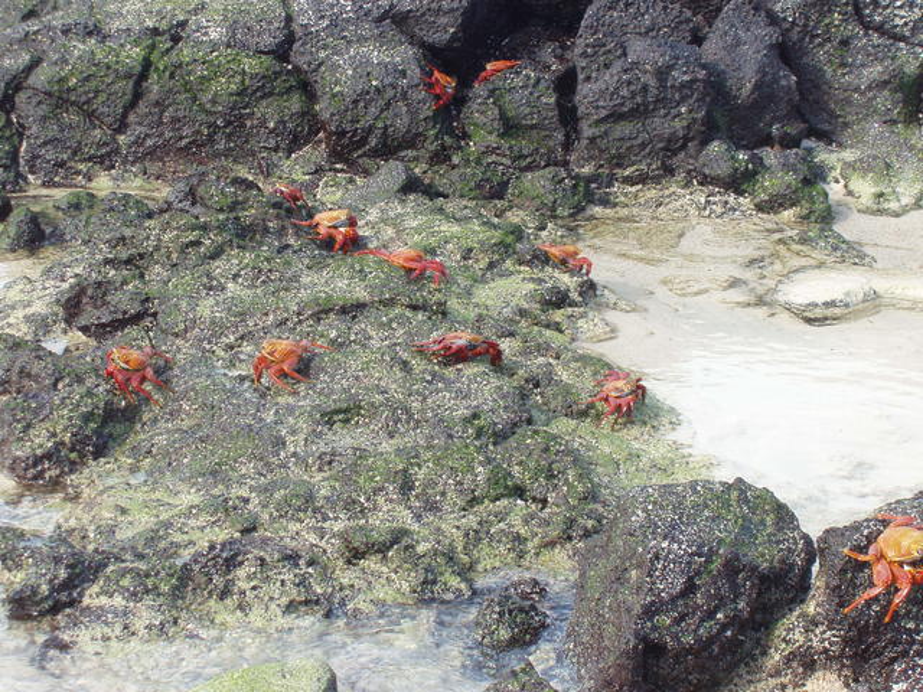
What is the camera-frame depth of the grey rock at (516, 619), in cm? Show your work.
Edges: (475, 622), (548, 622)
Physical size across the view: about 31.3 cm
Size in pixels = 548 - 475 = 73 px
Focal length: about 1030 px
Distance from the camera = focal length * physical size / size in pixels = 1030 * 31.3 / 73 = 441.6 cm
